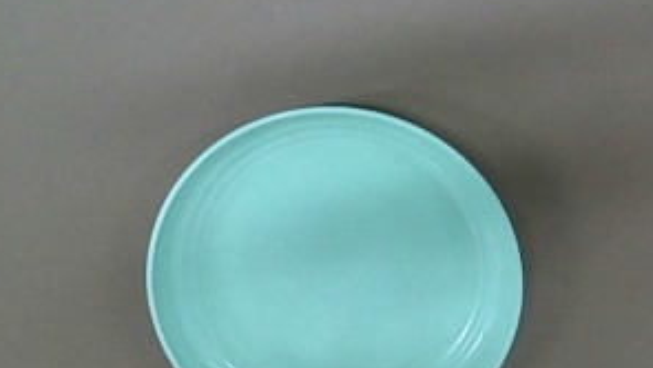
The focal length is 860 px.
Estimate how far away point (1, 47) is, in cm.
44.2
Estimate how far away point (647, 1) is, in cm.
44.3
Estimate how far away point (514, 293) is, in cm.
45.3
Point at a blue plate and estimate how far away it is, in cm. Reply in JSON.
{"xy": [335, 282], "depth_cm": 47.2}
